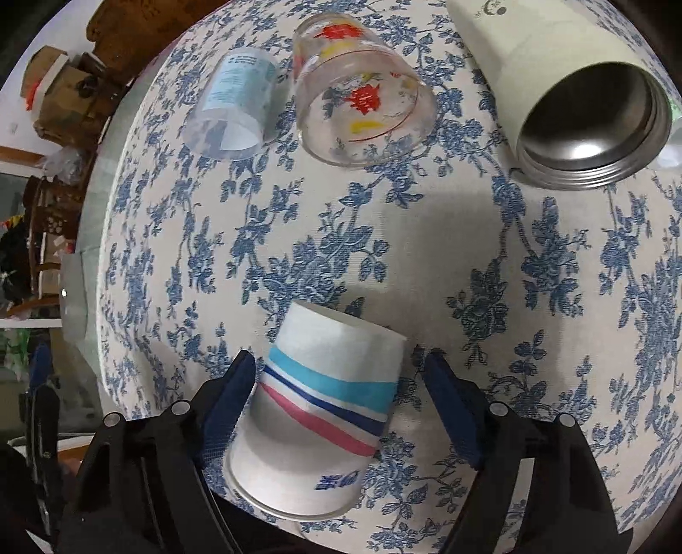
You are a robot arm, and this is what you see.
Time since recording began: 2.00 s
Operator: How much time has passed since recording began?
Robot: 2.00 s
Operator: What is the depth value of the flowered tablecloth near column 426, row 239? Answer in a sentence.
Robot: Looking through the camera, the flowered tablecloth near column 426, row 239 is about 12.4 cm away.
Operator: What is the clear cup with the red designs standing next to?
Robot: a smaller clear plastic cup
Operator: What's the camera depth reading for the white paper cup near column 324, row 409? Answer in a sentence.
Robot: The white paper cup near column 324, row 409 sits 8.4 cm from the camera.
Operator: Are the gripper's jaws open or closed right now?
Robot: The gripper is open, with its two fingers spread apart.
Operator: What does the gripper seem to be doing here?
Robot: It seems to be reaching for the striped paper cup, perhaps to pick it up.
